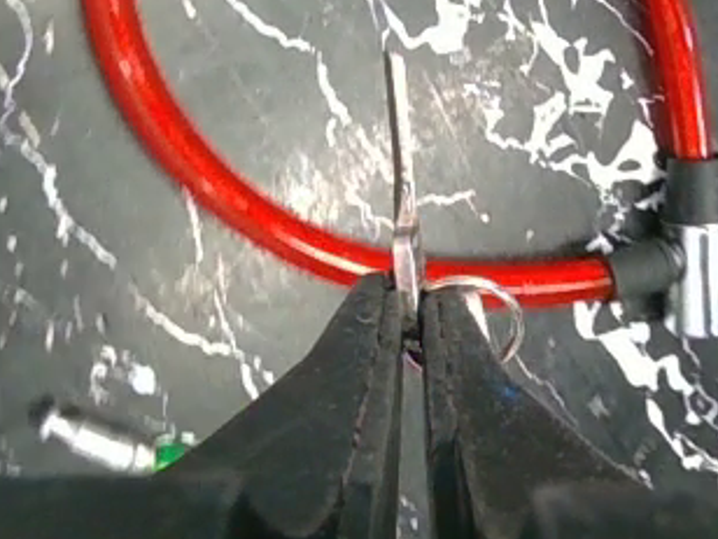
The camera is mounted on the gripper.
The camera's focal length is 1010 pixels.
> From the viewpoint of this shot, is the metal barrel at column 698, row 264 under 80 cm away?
Yes.
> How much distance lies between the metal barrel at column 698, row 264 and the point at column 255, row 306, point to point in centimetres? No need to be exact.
15
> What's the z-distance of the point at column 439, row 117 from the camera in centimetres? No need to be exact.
31
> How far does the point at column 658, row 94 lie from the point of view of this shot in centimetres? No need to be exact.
33
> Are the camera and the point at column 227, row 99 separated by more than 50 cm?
No.
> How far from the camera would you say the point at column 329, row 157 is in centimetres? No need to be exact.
30
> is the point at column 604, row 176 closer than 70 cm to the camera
Yes.
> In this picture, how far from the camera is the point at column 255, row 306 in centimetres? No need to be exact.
30
